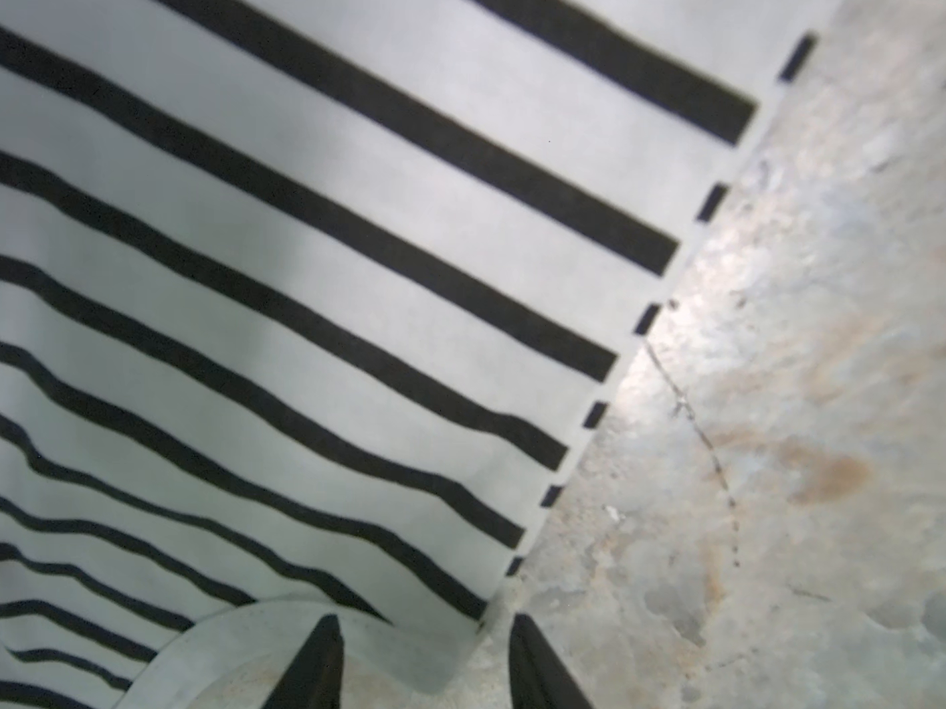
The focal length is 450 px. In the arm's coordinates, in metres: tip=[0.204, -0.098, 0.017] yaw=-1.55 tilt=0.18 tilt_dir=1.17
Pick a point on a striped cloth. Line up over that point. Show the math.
Striped cloth: pixel (240, 249)
Spot straight below the gripper: (435, 584)
Gap right in the picture ~ -0.036 m
Gap up in the picture ~ 0.072 m
Picture right, in the arm's axes = (cos(yaw), sin(yaw)) = (cos(-1.55), sin(-1.55)) = (0.021, -1.000)
Picture up, in the arm's axes = (-sin(yaw), cos(yaw)) = (1.000, 0.021)
Move = gap right * picture right + gap up * picture up = -0.036 * (0.021, -1.000) + 0.072 * (1.000, 0.021) = (0.071, 0.038) m
New position = tip + move = (0.204, -0.098) + (0.071, 0.038) = (0.275, -0.060) m
Distance to move = sqrt(0.071**2 + 0.038**2) = 0.081 m
Lined up already (within 0.02 m)? 0.081 >= 0.02, so no
